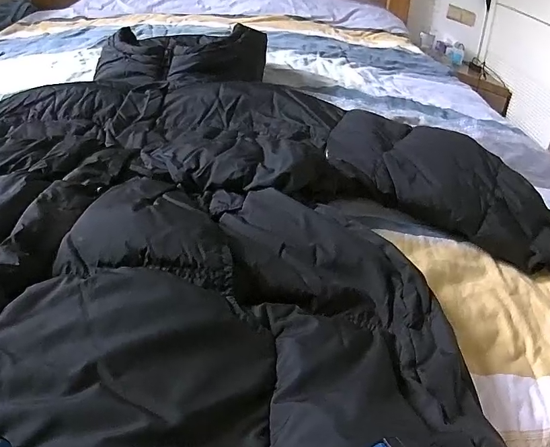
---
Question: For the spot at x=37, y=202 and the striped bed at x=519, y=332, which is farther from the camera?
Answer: the striped bed at x=519, y=332

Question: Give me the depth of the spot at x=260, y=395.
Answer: 193 mm

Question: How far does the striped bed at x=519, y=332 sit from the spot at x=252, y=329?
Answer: 294 mm

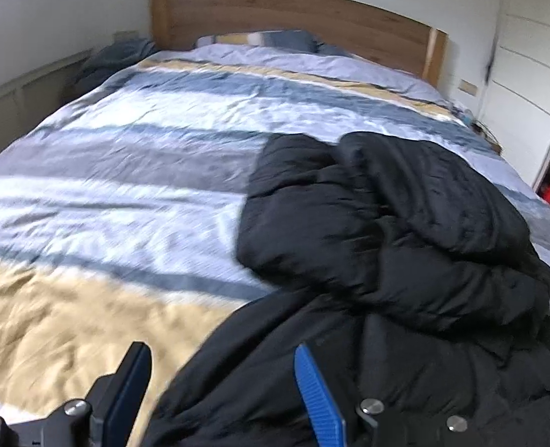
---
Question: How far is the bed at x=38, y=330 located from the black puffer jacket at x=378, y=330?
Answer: 326 mm

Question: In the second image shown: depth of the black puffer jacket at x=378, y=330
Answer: 233 mm

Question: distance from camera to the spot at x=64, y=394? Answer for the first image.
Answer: 152 mm

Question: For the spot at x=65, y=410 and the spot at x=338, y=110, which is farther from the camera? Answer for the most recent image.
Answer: the spot at x=338, y=110

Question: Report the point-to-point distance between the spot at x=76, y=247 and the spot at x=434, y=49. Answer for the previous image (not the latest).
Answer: 2123 mm

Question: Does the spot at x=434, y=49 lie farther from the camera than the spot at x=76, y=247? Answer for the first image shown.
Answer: yes

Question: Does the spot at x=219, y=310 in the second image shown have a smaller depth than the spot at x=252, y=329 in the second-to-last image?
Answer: no

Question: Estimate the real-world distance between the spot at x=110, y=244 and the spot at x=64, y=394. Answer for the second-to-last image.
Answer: 127 mm

